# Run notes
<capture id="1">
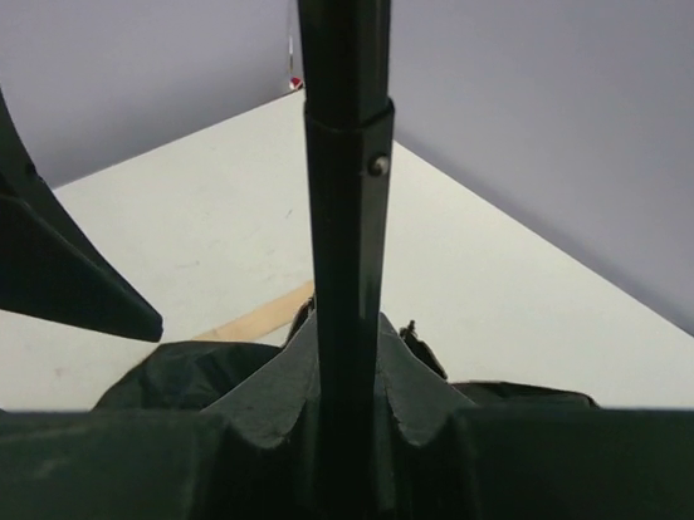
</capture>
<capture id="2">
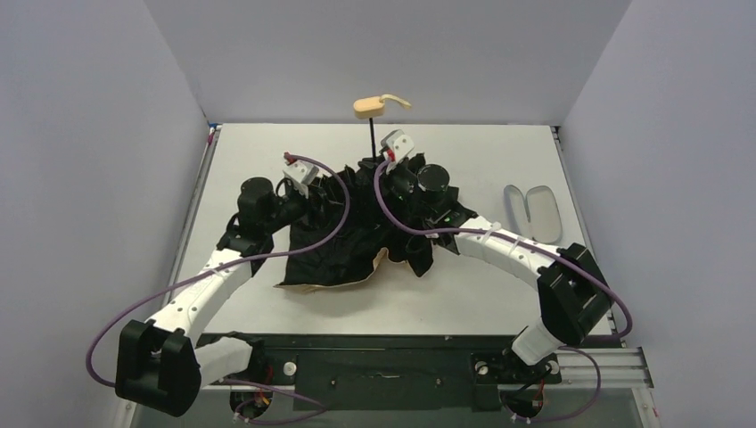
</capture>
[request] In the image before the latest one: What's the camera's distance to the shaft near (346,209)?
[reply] 6.4 cm
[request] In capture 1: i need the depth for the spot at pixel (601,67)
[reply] 46.8 cm
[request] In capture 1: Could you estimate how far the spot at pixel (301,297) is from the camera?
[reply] 51.4 cm
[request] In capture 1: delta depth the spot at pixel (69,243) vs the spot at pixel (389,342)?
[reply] 8.9 cm
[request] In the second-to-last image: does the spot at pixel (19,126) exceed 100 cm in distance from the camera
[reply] no
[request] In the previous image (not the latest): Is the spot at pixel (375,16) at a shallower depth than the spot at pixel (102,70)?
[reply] yes
